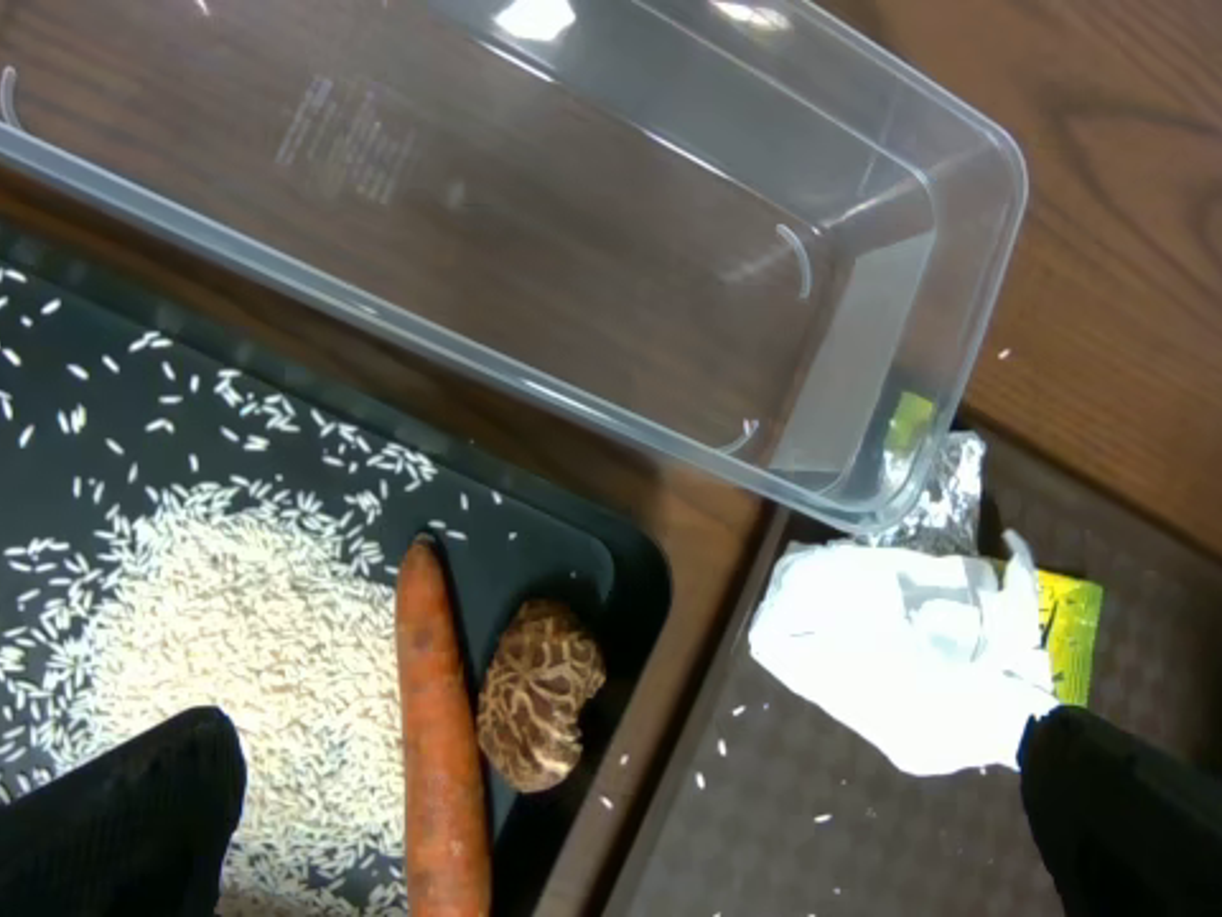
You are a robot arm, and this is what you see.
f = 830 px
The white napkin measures 11 cm across.
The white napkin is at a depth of 31 cm.
